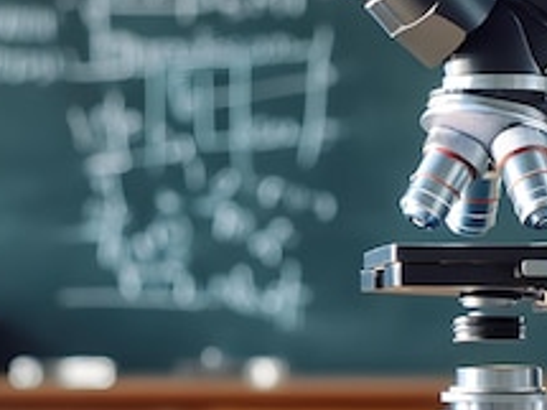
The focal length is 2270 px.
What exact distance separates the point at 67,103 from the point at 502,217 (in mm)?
726

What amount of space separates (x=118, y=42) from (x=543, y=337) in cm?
83

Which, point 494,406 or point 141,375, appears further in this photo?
point 141,375

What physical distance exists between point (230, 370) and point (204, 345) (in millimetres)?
77

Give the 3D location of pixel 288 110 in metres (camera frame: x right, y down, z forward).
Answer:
(0.02, -0.15, 3.65)

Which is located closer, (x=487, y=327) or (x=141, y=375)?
(x=487, y=327)

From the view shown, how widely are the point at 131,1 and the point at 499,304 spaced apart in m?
2.34

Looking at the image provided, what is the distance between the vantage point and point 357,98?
3.64 m

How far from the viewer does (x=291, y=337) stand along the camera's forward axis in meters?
3.65

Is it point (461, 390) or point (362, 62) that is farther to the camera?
point (362, 62)

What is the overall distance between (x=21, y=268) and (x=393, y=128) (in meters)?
0.64

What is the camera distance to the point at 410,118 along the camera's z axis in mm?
3634

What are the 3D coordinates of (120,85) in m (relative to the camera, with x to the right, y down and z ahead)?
(-0.25, -0.19, 3.68)

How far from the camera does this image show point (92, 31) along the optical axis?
3683 mm

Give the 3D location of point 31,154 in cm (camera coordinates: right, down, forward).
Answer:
(-39, -8, 368)

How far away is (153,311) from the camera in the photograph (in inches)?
145

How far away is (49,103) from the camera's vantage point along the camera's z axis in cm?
368

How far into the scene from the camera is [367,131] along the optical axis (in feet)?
11.9

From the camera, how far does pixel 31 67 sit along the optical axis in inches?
145

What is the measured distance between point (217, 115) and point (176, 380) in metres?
0.55

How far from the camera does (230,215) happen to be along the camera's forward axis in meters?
3.66
